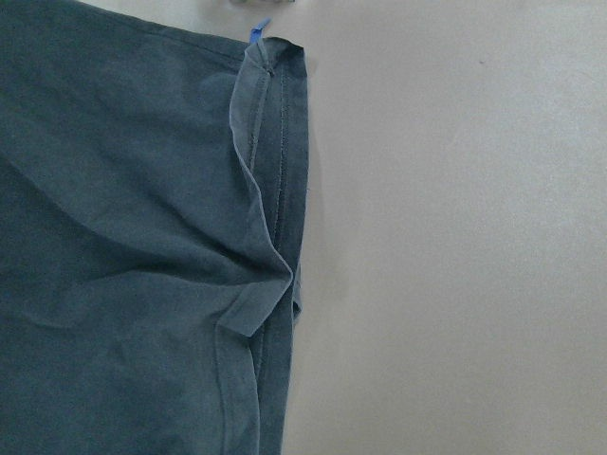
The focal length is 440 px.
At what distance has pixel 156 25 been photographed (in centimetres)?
39.2

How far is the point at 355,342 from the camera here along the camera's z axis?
278 mm

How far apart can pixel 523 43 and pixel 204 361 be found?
31.6cm

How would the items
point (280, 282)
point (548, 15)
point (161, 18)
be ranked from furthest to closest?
1. point (161, 18)
2. point (548, 15)
3. point (280, 282)

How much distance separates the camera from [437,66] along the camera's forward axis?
328mm

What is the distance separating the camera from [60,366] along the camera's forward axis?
0.956 feet

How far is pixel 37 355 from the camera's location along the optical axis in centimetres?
29.5

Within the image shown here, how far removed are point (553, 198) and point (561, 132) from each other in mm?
48

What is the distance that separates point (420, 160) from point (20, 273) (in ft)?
0.98

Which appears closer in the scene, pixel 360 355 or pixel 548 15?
pixel 360 355

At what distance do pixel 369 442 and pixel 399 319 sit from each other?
0.07 metres

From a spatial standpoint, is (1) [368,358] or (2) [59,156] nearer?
(1) [368,358]

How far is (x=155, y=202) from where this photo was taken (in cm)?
32.6

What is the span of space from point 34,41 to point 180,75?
0.492ft

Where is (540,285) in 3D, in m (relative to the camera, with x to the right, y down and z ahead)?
(0.143, 0.036, 0.266)

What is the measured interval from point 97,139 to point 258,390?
23.5 cm

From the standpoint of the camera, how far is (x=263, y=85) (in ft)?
1.14

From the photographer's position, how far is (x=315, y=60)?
1.160ft

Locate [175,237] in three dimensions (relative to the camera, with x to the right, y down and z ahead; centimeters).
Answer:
(-9.1, 0.8, 31.0)

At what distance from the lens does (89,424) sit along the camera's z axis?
0.912 ft

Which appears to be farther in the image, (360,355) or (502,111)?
(502,111)

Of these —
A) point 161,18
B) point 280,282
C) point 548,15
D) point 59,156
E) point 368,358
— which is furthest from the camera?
point 161,18

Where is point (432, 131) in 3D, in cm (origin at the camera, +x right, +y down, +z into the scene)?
(9.2, -6.8, 31.3)
